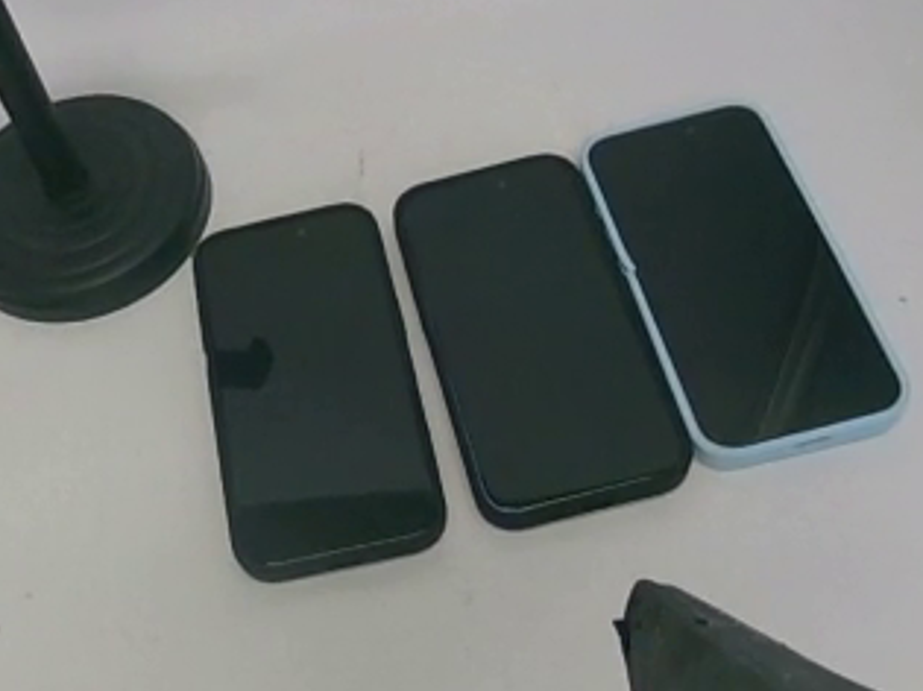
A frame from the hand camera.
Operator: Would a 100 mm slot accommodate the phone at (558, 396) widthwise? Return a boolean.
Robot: true
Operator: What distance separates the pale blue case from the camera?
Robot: about 382 mm
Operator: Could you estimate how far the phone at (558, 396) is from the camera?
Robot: about 400 mm
